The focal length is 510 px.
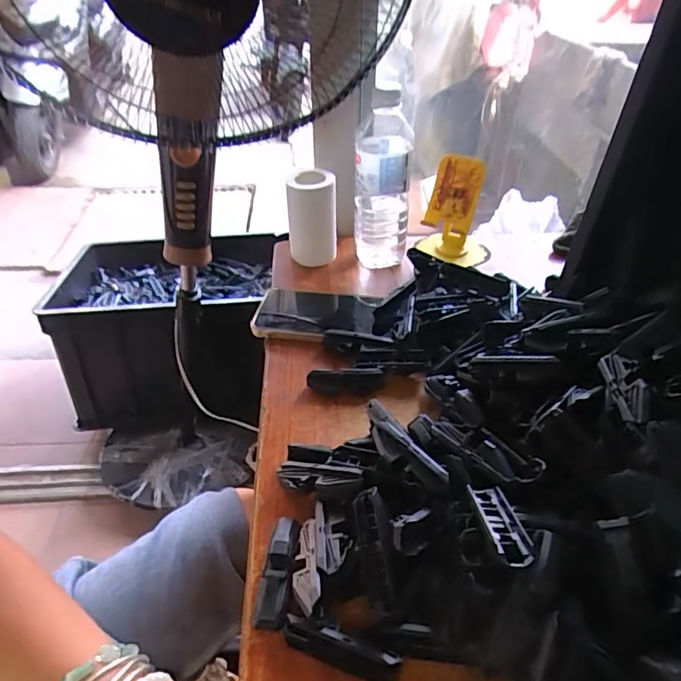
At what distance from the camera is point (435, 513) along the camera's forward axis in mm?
331

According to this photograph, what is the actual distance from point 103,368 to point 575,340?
0.98 m

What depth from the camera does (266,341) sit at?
1.788 ft

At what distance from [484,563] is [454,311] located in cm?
27.8

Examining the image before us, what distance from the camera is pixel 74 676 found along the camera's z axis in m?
0.25

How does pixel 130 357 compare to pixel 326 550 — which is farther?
pixel 130 357

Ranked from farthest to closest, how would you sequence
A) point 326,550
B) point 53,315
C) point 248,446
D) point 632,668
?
point 248,446 > point 53,315 > point 326,550 > point 632,668

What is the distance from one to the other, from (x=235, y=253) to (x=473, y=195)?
2.781 ft

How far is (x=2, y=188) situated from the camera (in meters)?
2.30

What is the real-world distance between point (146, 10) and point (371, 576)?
0.49m

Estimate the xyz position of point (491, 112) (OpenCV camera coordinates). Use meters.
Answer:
(0.605, -0.917, 2.022)

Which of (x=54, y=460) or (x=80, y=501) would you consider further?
(x=54, y=460)

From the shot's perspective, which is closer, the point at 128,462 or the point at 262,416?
the point at 262,416

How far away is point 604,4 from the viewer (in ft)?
6.12

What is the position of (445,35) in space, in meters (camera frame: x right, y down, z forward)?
(0.483, -1.399, 2.306)

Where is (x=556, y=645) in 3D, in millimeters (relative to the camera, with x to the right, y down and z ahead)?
(107, 151, 251)

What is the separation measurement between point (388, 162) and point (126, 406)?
33.64 inches

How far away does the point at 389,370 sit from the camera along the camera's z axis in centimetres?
49.3

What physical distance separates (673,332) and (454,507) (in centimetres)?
19.8

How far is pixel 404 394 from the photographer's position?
484mm

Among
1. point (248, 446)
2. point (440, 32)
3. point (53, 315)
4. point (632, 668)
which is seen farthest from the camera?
point (440, 32)

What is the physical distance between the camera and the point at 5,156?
2.35m

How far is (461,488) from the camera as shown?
13.16 inches
